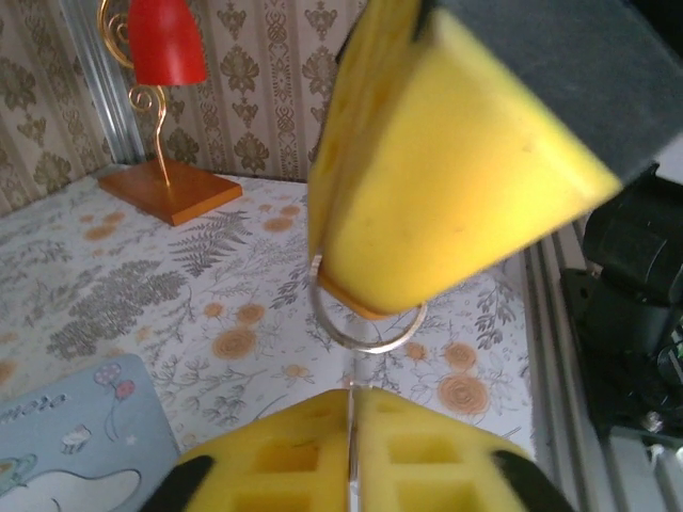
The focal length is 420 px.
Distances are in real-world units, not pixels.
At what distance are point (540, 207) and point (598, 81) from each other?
2.1 cm

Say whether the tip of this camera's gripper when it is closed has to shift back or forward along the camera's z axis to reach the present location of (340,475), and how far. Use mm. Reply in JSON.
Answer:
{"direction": "back", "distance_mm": 34}

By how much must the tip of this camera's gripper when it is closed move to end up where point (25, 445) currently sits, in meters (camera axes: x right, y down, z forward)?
(-0.170, 0.065, 0.122)

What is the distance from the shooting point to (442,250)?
59mm

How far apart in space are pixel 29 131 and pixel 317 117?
43.9 cm

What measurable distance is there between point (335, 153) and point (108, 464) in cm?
21.5

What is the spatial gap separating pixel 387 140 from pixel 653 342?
0.360 m

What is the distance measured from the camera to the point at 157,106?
0.735 meters

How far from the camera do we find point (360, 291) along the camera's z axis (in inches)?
2.51

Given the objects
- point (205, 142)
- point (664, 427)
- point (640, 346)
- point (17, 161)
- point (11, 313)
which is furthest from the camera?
point (205, 142)

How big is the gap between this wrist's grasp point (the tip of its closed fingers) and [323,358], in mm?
273

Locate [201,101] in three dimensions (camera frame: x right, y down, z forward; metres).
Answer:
(-0.246, -0.265, 0.706)

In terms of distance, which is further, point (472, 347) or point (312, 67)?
point (312, 67)

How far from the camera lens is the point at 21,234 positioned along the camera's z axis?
0.554 meters

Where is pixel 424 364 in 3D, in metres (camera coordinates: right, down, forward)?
(0.067, 0.092, 0.354)

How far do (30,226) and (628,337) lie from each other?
0.712 m

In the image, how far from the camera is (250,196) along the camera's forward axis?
63.4cm

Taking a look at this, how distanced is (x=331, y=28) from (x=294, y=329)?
0.436 meters

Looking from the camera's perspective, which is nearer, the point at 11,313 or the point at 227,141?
the point at 11,313

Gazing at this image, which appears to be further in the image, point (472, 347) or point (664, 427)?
point (472, 347)

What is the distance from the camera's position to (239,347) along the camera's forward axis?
375 millimetres

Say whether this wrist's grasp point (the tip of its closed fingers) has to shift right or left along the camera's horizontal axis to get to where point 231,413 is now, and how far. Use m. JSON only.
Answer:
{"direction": "left", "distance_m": 0.089}

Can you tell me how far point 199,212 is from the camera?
58.4 centimetres

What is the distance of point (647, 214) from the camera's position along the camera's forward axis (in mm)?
278

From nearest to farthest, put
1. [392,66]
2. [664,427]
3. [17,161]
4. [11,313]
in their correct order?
[392,66] < [664,427] < [11,313] < [17,161]

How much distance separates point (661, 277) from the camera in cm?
27.6

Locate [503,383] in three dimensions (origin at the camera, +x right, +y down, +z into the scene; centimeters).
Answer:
(12.8, 10.3, 33.5)
